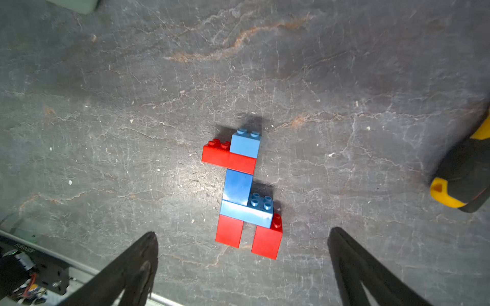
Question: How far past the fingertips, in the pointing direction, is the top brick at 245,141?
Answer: Close to 11.4 cm.

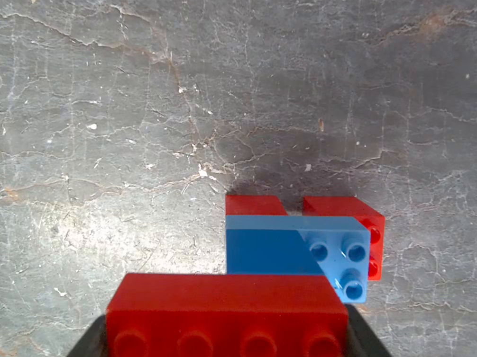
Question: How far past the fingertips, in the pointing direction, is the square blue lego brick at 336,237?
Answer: Close to 5.2 cm.

